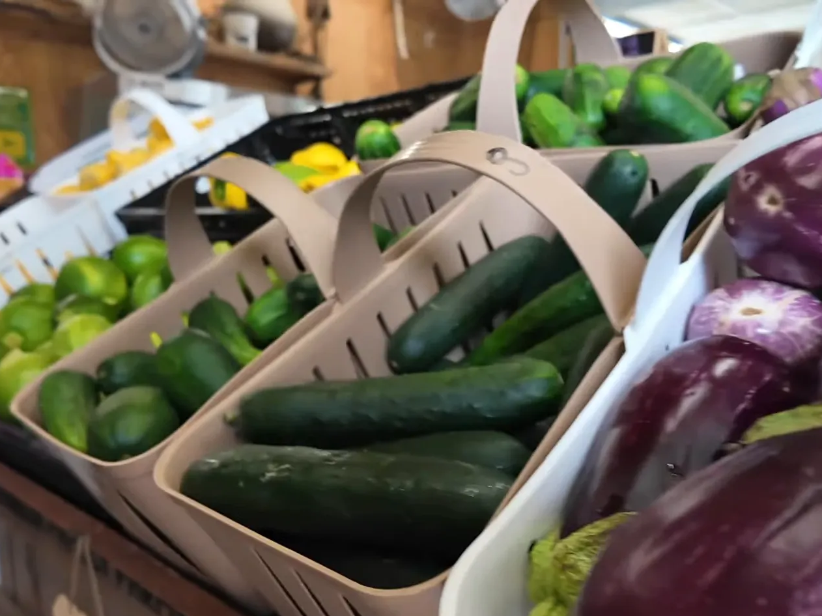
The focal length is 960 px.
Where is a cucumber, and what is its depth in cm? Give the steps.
Location: (350, 495)
Opposite edges: (182, 480), (495, 508)
Span in the image = sqrt((495 - 182)^2 + (508 - 480)^2) = 314 px
Real span ≈ 17.9 cm
Distance from the camera = focal length * real span / span in the image = 960 * 17.9 / 314 = 54.7 cm
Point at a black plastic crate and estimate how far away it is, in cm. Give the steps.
Location: (285, 145)
Opposite edges: (130, 230), (465, 78)
Span in the image = sqrt((465 - 130)^2 + (230 - 78)^2) = 368 px
Real span ≈ 48.7 cm
Distance from the camera = focal length * real span / span in the image = 960 * 48.7 / 368 = 127.0 cm
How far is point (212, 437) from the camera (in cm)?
63.9
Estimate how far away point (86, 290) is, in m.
1.043
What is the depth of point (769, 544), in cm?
36.0
